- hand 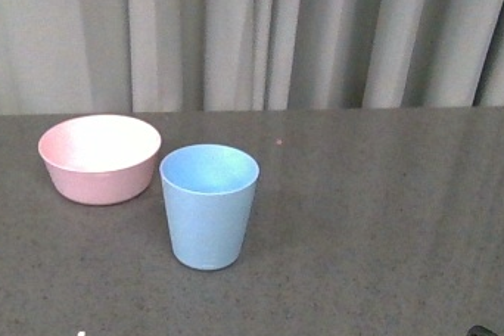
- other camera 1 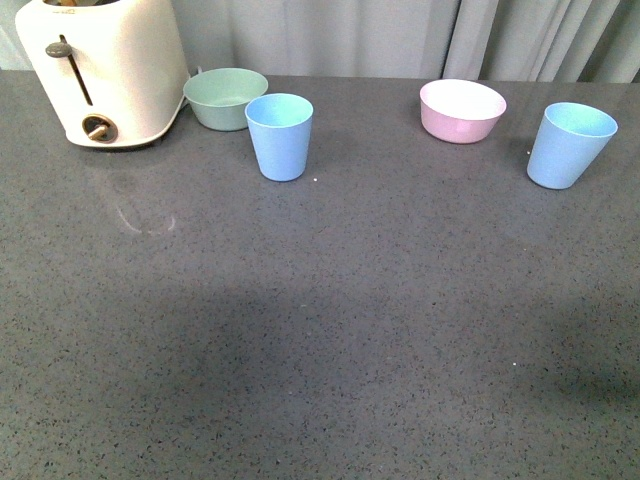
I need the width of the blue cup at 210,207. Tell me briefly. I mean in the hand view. To fit around the blue cup at 210,207, the fingers should spread 2.6 in.
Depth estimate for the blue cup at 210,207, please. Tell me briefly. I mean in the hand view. The z-distance from the camera to the blue cup at 210,207 is 17.0 in.
